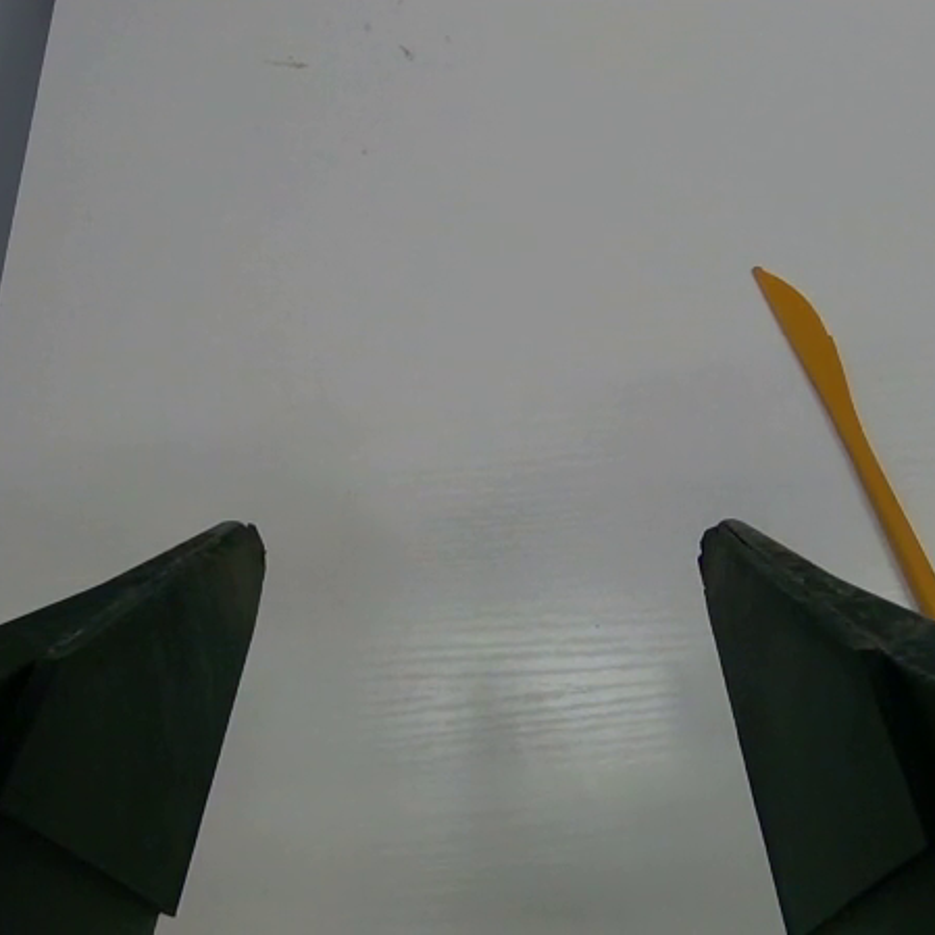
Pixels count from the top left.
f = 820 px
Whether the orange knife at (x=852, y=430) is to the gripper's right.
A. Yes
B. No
A.
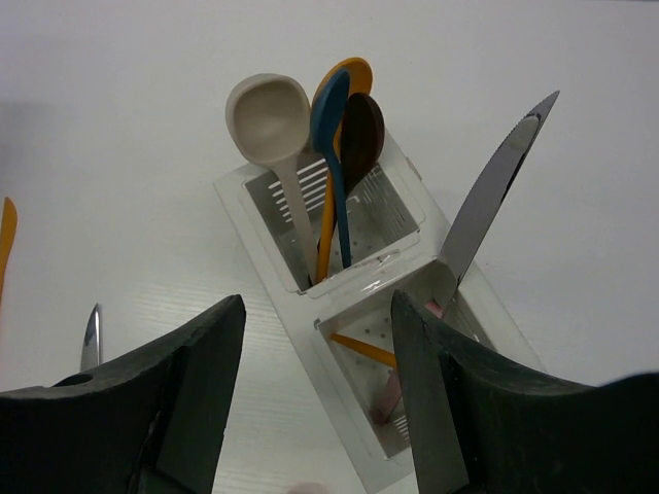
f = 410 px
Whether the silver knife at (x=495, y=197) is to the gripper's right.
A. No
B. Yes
B.
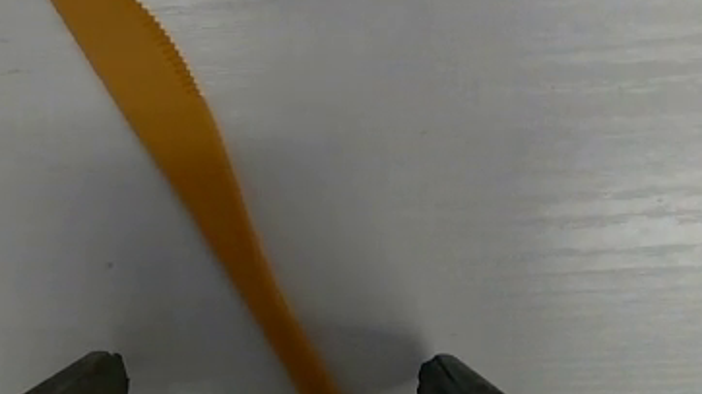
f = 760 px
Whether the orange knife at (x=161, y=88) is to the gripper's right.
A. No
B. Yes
A.
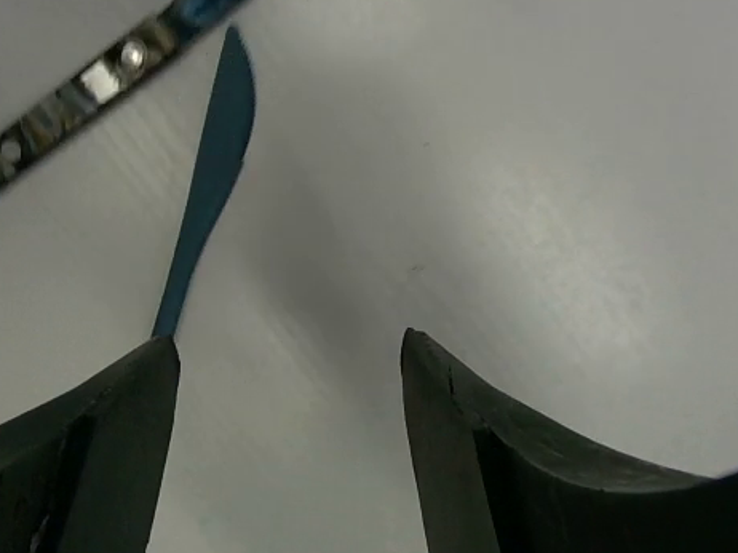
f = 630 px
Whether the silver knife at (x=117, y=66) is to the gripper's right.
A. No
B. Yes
A.
